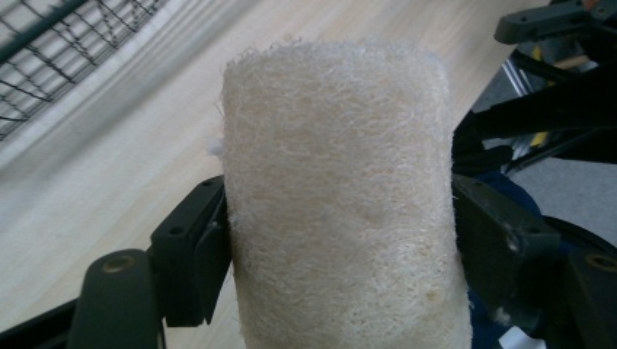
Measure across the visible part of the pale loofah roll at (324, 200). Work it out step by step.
True span: about 5.4 cm
Opposite edges: (228, 209), (450, 189)
Apparent span = sqrt((450 - 228)^2 + (209 - 189)^2) = 223 px
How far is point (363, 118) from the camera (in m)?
0.065
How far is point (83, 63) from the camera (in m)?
0.160
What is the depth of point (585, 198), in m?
1.778
